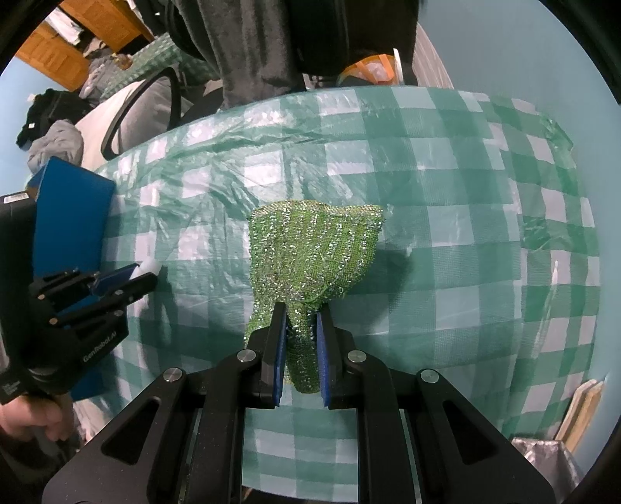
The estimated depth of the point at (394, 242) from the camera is 6.2 in.
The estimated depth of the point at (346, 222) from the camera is 4.6 in.
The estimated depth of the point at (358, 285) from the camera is 6.2 in.
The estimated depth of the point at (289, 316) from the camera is 4.4 in.
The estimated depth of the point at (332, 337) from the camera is 3.3 in.
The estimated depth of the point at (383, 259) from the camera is 6.2 in.
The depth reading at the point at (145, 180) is 8.9 in.
